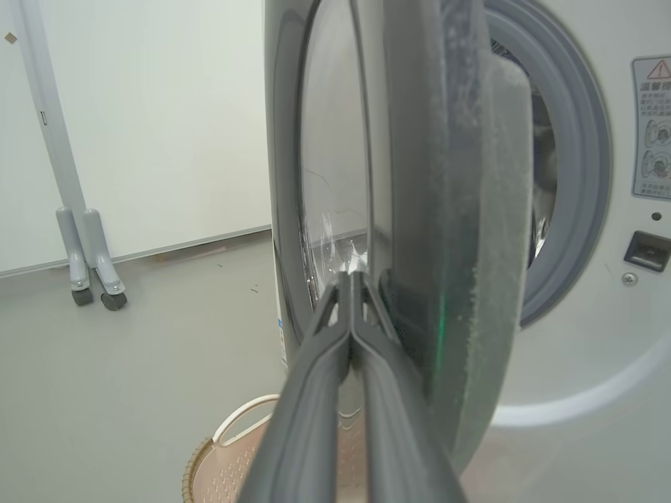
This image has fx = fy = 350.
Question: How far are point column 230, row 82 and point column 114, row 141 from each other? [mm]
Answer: 389 millimetres

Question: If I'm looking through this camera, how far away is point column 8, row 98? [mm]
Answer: 888 millimetres

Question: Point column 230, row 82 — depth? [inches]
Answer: 43.6 inches

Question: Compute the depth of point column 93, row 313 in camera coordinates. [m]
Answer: 0.974 metres

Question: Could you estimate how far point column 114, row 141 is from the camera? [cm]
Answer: 98.4 centimetres

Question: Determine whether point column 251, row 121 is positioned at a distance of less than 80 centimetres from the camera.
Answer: no

